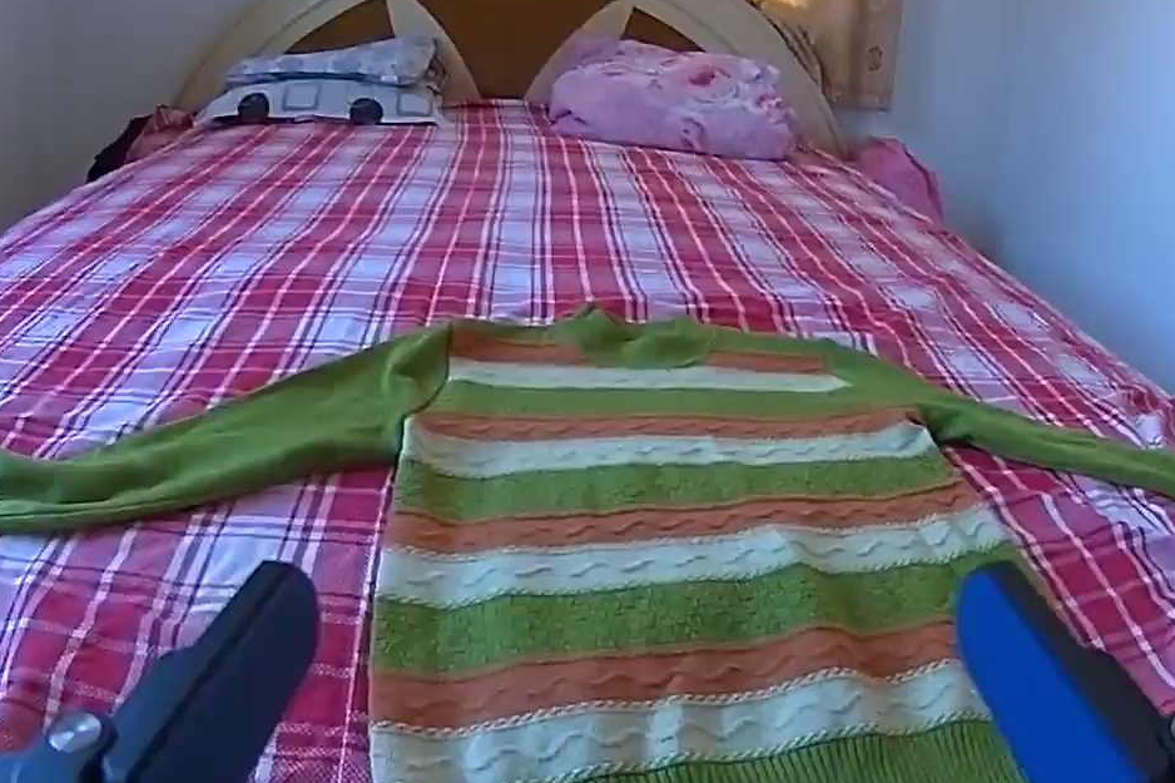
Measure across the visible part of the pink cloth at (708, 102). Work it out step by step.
True span ≈ 57.5 cm
Edges: (554, 83), (792, 113)
Span in pixels = √((792 - 554)² + (113 - 83)²) = 240 px
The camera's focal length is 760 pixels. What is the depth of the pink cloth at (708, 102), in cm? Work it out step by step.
Distance from the camera = focal length · true span / span in pixels = 760 · 57.5 / 240 = 182.1 cm
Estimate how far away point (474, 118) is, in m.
1.79
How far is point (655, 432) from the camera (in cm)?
56.9
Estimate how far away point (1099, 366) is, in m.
0.85
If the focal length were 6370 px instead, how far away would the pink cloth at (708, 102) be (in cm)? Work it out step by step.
Distance from the camera = focal length · true span / span in pixels = 6370 · 57.5 / 240 = 1526.1 cm
